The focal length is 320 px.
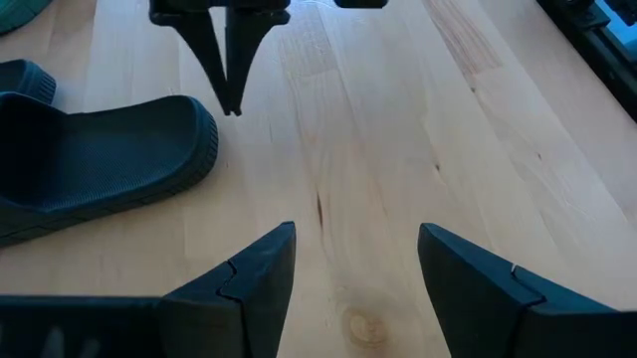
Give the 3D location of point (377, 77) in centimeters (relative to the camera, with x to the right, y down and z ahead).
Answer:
(4.8, -9.1, 27.6)

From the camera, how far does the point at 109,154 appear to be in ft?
0.822

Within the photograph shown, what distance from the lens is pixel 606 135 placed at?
233mm

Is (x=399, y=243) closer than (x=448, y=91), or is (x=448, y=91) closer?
(x=399, y=243)

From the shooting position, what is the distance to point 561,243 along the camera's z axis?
20.3 cm

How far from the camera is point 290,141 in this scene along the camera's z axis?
0.256m

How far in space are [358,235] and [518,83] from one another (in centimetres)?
18.3

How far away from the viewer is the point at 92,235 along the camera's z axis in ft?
0.777

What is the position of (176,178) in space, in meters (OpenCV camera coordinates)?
(-0.104, -0.003, 0.232)

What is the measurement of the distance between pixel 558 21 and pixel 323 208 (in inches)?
10.59

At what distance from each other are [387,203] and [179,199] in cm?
15.4

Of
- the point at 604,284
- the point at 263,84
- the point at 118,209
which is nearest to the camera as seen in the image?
the point at 604,284

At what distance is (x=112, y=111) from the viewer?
0.881 ft

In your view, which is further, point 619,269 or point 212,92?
point 212,92

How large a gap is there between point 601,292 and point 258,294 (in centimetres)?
22.0

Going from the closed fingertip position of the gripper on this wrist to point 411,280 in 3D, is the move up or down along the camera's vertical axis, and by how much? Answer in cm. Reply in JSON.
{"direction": "down", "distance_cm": 4.3}

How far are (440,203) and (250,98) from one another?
0.582 feet

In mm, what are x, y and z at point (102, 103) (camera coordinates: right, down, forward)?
(-202, -73, 293)

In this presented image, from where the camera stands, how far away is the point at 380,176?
235mm

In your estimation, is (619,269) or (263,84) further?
(263,84)

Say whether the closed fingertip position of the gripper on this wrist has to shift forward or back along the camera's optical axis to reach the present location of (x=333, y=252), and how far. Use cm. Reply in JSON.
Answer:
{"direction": "forward", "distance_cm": 10.5}

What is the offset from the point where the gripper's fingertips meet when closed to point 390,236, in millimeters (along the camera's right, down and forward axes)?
(36, 17, 106)

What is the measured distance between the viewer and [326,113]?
0.867 feet

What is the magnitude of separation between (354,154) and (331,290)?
101mm

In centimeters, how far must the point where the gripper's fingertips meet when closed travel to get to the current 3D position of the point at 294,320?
11.4

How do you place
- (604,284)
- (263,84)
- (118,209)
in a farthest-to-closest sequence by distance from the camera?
(263,84) → (118,209) → (604,284)

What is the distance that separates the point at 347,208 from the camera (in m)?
0.227
